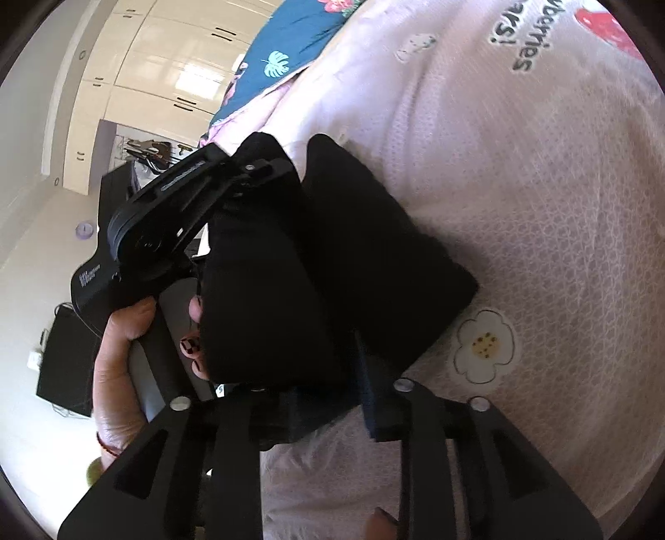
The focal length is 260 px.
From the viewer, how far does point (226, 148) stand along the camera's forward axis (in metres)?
0.967

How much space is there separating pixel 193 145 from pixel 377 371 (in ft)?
9.618

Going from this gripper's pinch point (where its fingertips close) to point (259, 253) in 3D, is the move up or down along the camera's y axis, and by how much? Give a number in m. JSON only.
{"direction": "up", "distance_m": 0.045}

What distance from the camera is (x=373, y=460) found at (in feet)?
0.377

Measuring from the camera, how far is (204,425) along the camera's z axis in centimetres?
6.3

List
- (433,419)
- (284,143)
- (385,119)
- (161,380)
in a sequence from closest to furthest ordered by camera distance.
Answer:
1. (433,419)
2. (161,380)
3. (385,119)
4. (284,143)

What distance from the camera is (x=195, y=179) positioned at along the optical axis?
10.5 cm

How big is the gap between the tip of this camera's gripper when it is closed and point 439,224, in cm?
8.7

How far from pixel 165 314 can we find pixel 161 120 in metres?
2.806

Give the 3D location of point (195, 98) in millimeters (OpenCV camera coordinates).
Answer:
(-1310, -1700, 1783)

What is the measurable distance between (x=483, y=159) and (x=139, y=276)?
193mm

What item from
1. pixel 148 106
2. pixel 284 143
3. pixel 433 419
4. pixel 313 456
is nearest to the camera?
pixel 433 419

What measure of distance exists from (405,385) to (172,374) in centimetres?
10.9

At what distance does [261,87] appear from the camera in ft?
2.461

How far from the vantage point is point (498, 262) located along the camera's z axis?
9.3 cm

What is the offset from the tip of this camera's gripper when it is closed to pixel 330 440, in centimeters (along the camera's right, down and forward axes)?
(-0.1, 8.0, 2.0)

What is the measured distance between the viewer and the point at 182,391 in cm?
10.1

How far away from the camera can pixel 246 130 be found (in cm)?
90.8

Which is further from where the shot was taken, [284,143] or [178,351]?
[284,143]

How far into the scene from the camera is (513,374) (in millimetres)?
75

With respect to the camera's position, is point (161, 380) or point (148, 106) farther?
point (148, 106)

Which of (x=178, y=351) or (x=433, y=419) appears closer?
(x=433, y=419)

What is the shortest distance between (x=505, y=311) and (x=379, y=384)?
0.196ft

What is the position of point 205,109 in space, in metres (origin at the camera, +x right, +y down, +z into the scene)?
(-1.233, -1.613, 1.915)

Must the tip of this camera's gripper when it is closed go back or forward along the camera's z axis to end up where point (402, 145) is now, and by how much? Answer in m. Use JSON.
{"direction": "forward", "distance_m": 0.046}

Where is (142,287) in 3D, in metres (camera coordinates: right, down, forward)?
(-0.093, 0.007, 0.100)

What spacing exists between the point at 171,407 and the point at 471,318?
4.84 inches
